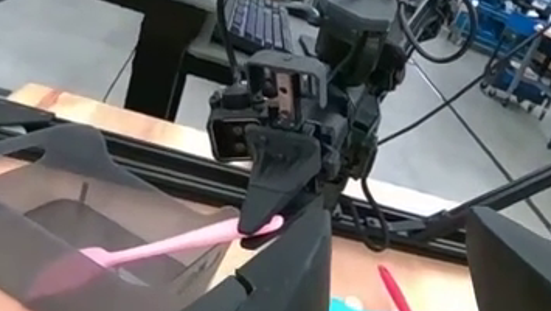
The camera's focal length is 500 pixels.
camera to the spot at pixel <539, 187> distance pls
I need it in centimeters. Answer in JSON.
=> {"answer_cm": 60.5}
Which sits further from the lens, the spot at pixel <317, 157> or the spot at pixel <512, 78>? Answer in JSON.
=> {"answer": "spot at pixel <512, 78>"}
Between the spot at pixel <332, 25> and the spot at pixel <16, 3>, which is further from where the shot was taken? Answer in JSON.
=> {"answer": "spot at pixel <16, 3>"}
